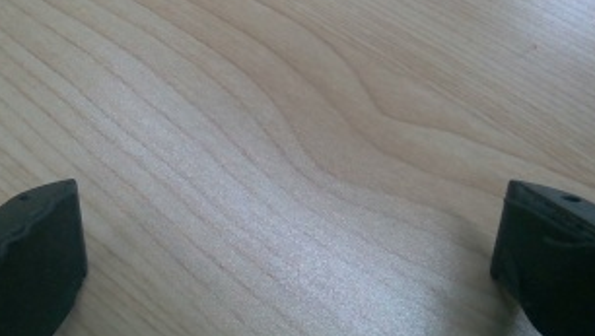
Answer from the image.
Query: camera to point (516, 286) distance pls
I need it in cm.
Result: That's 8.3cm.
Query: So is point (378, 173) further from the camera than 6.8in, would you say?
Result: No
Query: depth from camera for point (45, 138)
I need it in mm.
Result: It's about 107mm away.
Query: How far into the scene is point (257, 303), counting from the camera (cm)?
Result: I'd say 9.4cm.
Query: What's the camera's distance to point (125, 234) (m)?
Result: Point (125, 234) sits about 0.097m away.
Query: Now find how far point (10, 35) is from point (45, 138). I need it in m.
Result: It's about 0.042m.
